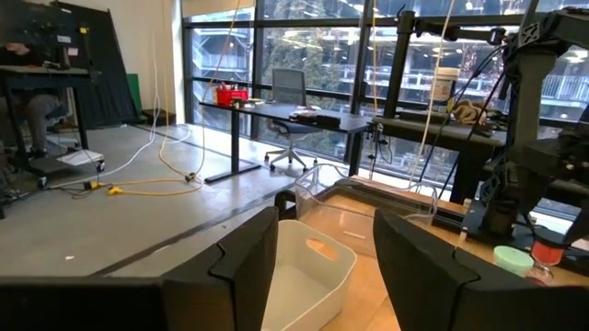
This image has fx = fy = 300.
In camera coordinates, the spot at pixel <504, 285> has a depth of 5.6 cm.
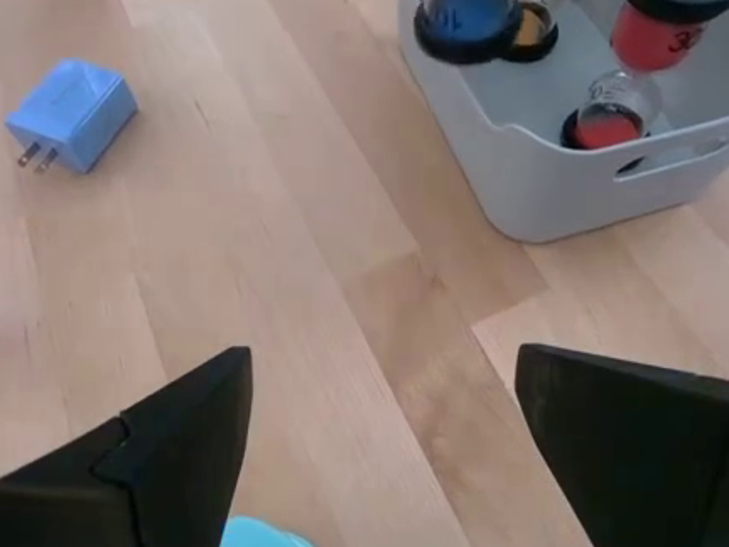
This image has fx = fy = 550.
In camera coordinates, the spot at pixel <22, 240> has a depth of 29.0 cm.
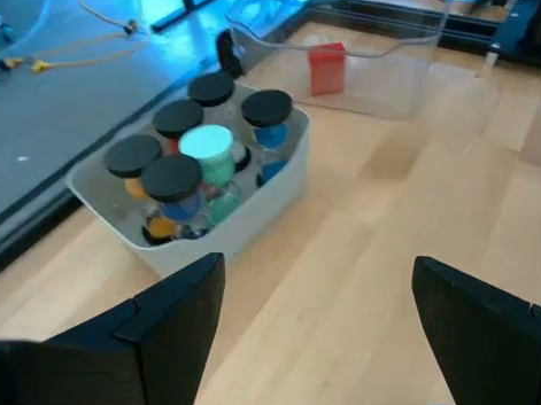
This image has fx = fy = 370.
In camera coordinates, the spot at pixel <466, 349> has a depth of 7.7 cm.
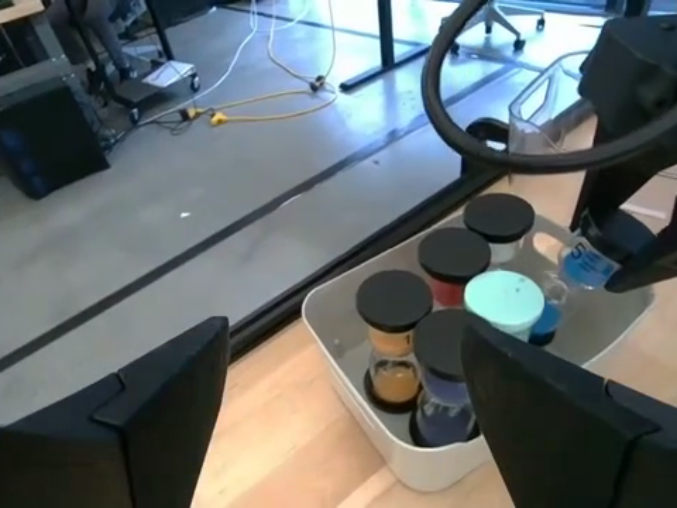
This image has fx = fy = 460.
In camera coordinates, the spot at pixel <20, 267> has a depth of 192.0 cm.
